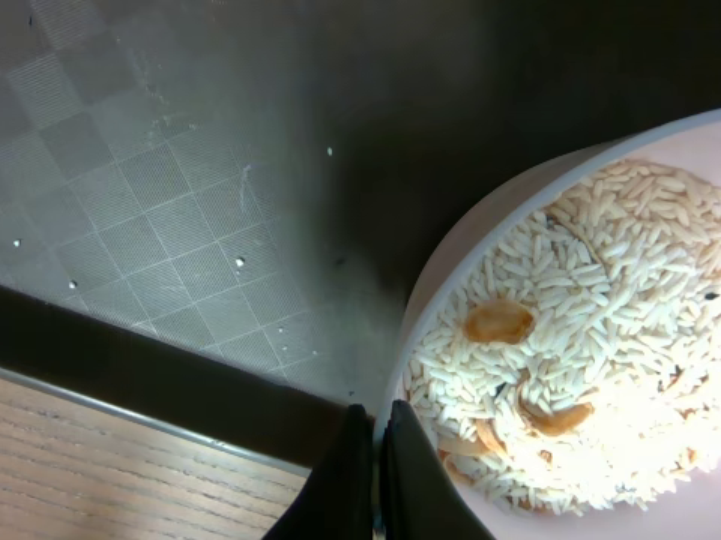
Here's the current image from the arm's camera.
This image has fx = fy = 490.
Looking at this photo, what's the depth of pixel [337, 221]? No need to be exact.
5 inches
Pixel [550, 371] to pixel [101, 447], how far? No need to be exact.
5 inches
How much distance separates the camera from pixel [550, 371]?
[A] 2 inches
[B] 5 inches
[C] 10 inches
[B]
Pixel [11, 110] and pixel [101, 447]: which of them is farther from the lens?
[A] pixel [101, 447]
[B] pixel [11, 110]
[A]
